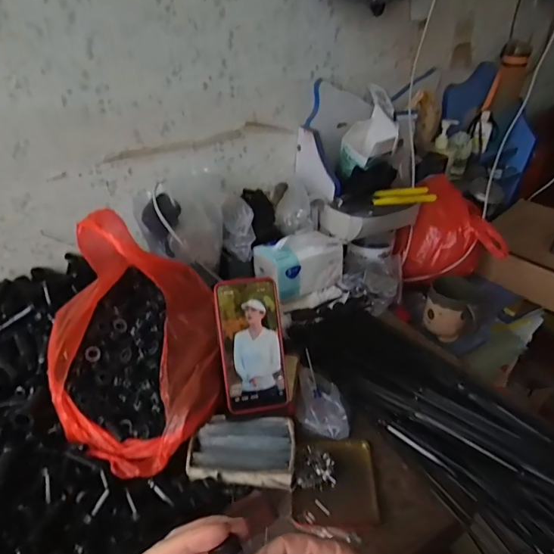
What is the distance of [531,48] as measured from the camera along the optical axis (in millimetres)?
1140

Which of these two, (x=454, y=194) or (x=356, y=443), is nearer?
(x=356, y=443)

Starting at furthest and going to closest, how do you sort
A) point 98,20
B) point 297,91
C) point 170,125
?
point 297,91 > point 170,125 > point 98,20

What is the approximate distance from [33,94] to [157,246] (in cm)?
25.7

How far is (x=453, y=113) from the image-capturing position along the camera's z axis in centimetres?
116.5

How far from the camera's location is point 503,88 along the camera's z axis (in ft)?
3.894

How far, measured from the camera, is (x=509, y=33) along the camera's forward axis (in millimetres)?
1184

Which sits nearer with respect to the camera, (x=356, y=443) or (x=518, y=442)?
(x=518, y=442)

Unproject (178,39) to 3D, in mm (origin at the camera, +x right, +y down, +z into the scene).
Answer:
(-149, -355, 726)

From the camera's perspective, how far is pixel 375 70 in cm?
98.7

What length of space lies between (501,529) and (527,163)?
44.33 inches

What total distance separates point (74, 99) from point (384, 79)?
2.132 ft

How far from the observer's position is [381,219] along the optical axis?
0.887 metres

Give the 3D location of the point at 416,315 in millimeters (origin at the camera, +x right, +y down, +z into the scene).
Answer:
(291, 85, 890)

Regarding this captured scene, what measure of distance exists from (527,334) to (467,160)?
1.626 ft

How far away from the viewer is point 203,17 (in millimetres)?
730

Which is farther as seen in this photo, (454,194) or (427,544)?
(454,194)

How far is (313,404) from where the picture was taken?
57.1 centimetres

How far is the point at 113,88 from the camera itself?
2.291 ft

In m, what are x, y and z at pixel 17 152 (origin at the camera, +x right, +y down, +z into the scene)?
(-0.371, -0.171, 0.659)

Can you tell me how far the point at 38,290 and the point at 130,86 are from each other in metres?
0.343

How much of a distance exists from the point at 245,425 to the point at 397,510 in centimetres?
21.4

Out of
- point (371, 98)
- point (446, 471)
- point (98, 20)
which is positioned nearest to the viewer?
point (446, 471)
